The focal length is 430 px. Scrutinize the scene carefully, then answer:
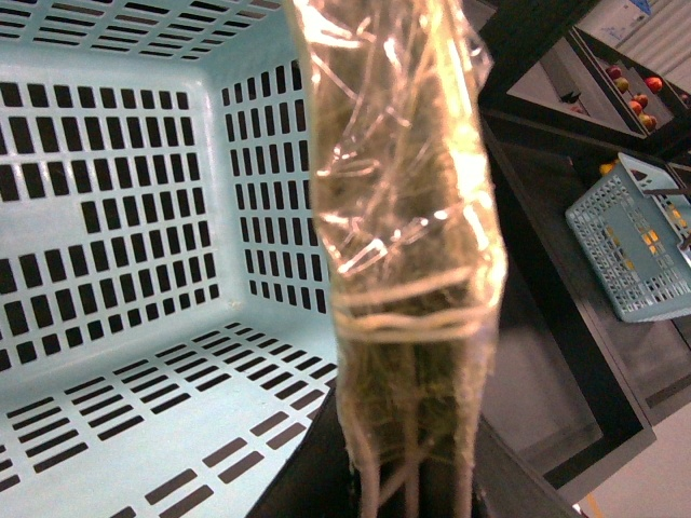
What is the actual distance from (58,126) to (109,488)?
0.220 m

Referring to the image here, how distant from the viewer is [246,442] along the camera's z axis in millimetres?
234

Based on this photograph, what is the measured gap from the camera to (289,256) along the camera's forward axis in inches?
12.77

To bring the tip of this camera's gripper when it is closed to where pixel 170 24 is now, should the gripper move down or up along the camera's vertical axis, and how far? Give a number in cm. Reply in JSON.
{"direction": "up", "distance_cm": 16.5}

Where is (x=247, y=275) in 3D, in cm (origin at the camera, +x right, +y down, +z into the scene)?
(-8.1, 0.9, 35.8)

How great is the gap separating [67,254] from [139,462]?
0.147 metres

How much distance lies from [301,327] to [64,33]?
0.776 feet

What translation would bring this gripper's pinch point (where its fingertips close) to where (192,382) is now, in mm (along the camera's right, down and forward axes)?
(-109, 56, 181)

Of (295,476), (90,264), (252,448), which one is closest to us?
(295,476)

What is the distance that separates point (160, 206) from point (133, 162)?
3.6 cm

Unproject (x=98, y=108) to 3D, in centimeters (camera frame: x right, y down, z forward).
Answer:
(-16.6, -10.5, 28.8)

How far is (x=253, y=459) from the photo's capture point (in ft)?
0.734

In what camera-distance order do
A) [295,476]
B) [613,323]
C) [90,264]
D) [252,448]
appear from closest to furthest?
[295,476] < [252,448] < [90,264] < [613,323]

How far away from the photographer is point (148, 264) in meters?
0.320

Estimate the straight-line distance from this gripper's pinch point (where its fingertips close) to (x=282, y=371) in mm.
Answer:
203

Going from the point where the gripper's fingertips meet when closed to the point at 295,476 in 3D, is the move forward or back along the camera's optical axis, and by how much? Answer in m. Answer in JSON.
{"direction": "back", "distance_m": 0.039}

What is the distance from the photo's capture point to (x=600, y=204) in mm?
1154

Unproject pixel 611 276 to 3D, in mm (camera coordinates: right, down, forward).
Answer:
(708, 33, 1136)

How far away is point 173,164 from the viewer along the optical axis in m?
0.324

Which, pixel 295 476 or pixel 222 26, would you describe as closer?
pixel 295 476

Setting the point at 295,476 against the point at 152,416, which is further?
the point at 152,416

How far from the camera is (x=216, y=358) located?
1.009 feet

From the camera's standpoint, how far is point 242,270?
0.360 m

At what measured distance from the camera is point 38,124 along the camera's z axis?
26.7 centimetres

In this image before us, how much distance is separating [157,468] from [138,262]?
0.153 meters
